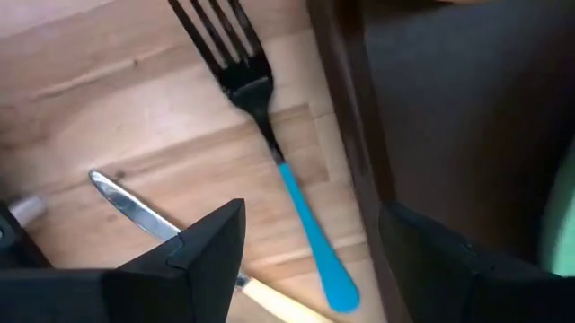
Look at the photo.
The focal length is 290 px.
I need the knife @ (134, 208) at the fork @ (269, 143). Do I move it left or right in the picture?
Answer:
right
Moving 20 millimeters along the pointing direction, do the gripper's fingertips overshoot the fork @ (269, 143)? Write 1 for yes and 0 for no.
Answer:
0
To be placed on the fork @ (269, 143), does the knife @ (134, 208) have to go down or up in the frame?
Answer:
up
